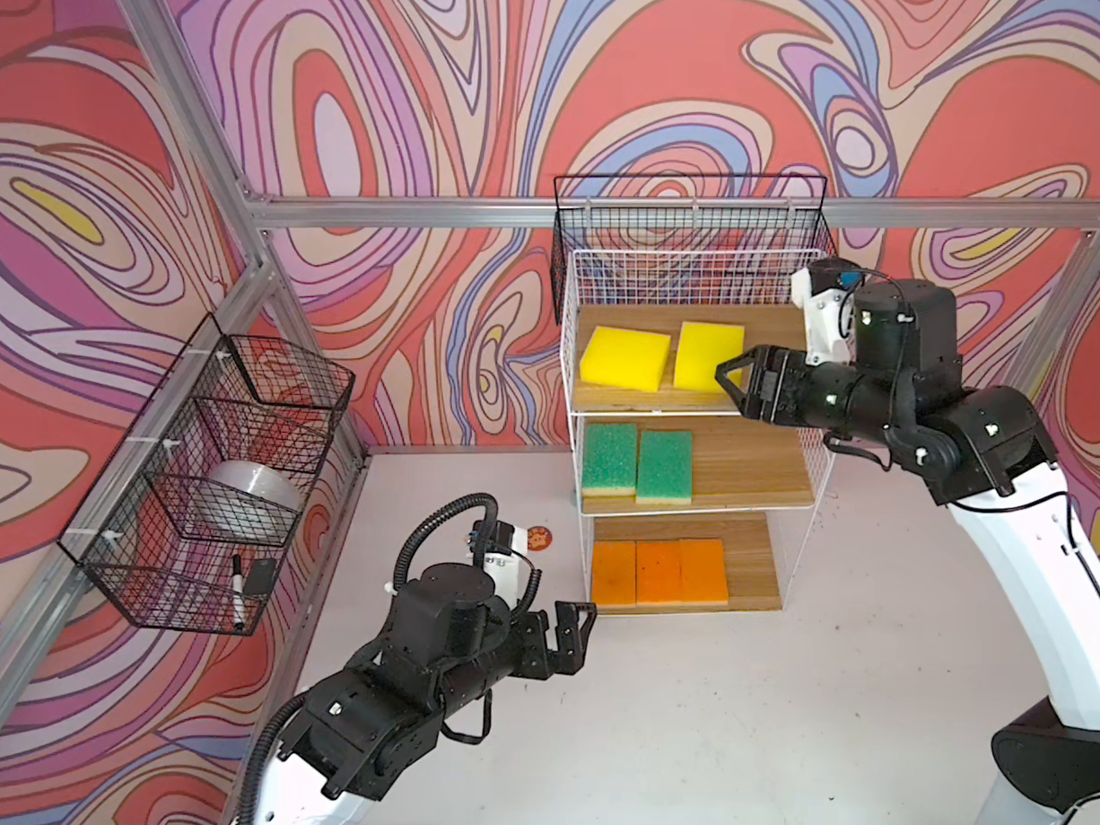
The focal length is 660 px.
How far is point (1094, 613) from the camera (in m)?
0.44
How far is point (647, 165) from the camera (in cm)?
90.9
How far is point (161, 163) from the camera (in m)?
0.78
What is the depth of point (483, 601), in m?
0.50
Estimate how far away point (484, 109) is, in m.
0.85
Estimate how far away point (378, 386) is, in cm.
116.8
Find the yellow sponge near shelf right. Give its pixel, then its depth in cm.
(613, 356), 71.8 cm
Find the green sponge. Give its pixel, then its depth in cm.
(611, 458), 85.2 cm
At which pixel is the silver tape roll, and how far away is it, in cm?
(257, 490), 73.4 cm
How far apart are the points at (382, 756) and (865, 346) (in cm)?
45.4
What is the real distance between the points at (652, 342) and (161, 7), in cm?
66.7
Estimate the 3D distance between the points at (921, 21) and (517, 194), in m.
0.55
